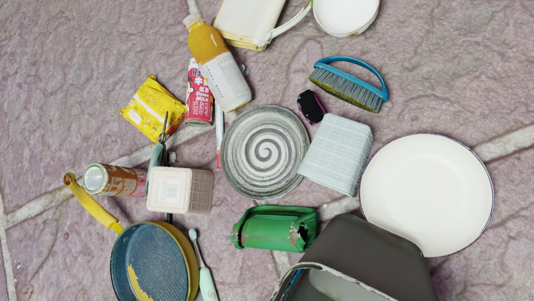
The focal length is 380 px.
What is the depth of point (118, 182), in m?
0.71
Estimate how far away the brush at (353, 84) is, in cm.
65.7
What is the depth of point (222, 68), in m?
0.69
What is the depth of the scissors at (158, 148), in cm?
72.8
